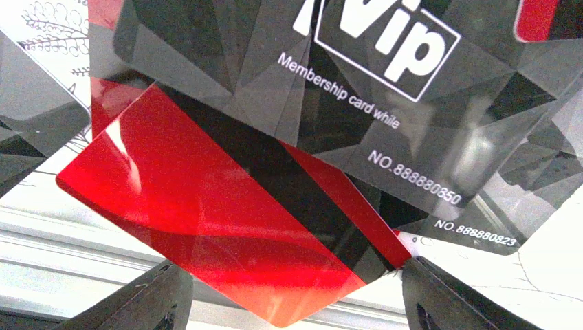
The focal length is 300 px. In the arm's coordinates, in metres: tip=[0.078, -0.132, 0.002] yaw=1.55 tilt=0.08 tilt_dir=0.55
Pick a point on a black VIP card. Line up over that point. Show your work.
Black VIP card: pixel (399, 86)
Spot straight below the gripper: (298, 271)
Offset right in the image ≈ 0.022 m
Offset up in the image ≈ 0.060 m
Image right, in the arm's axes = (cos(yaw), sin(yaw)) = (cos(1.55), sin(1.55)) = (0.021, 1.000)
Image up, in the arm's axes = (-sin(yaw), cos(yaw)) = (-1.000, 0.021)
Move = offset right × image right + offset up × image up = 0.022 × (0.021, 1.000) + 0.060 × (-1.000, 0.021) = (-0.060, 0.023) m
Target = tip + move = (0.078, -0.132) + (-0.060, 0.023) = (0.018, -0.109) m
Length of the move = √((-0.060)² + 0.023²) = 0.064 m
Already lined up (within 0.02 m)? 0.064 ≥ 0.02, so no
